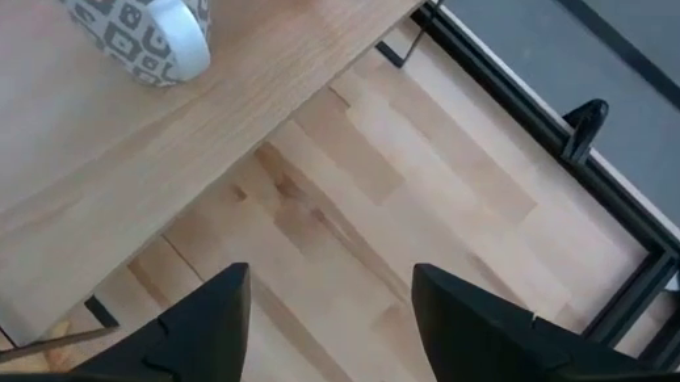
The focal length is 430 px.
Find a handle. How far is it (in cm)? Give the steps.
Pixel: (175, 20)
Opposite edges: (165, 40), (199, 26)
Size in the image = sqrt((199 - 165)^2 + (40 - 26)^2) = 37 px
True size ≈ 1.7 cm
Distance = focal length * true size / size in the image = 430 * 1.7 / 37 = 19.8 cm
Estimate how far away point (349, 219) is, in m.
0.430
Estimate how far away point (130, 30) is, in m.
0.212
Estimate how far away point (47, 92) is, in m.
0.279
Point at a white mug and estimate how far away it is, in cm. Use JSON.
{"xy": [139, 12], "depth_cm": 20.0}
